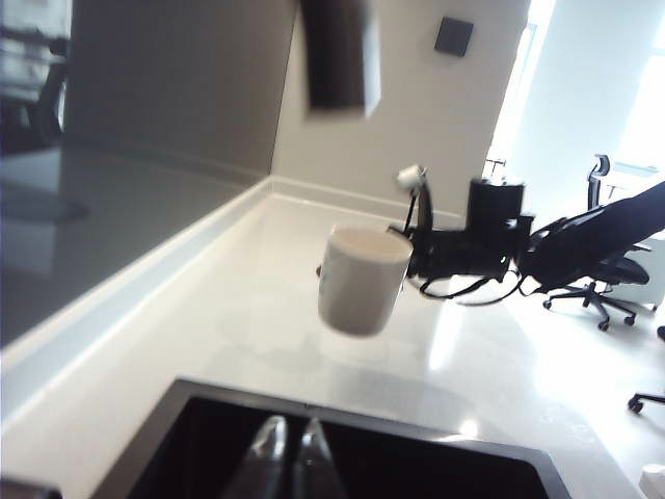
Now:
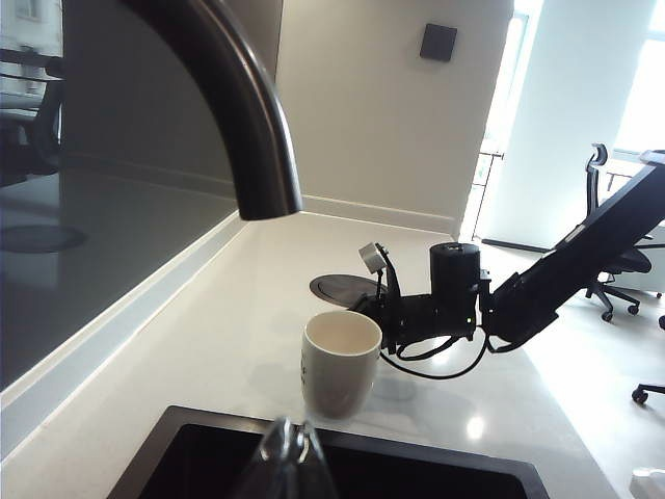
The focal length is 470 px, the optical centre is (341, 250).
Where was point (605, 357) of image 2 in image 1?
[601, 365]
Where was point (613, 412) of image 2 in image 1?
[608, 420]
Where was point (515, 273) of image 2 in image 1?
moved
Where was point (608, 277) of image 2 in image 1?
[605, 287]
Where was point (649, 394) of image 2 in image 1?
[645, 403]
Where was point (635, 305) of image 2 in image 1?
[631, 316]
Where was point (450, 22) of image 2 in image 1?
[467, 16]
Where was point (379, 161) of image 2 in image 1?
[388, 155]
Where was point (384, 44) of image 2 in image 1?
[399, 36]
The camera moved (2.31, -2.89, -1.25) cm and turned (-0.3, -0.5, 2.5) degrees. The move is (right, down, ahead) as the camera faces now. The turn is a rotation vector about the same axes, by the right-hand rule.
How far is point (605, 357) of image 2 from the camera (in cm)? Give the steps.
Same point in image 1: (601, 365)
Lens distortion: small
Without the rotation = (601, 365) rotated by (0.3, 0.5, -2.5) degrees = (611, 351)
Shift in x = 611 - 605 = 6 px, too small to triangulate
Depth ≈ 250.6 cm
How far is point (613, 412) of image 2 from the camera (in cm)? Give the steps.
Same point in image 1: (608, 420)
Lens distortion: small
Without the rotation = (608, 420) rotated by (0.3, 0.5, -2.5) degrees = (620, 406)
Shift in x = 620 - 613 = 7 px, too small to triangulate
Depth ≈ 201.6 cm
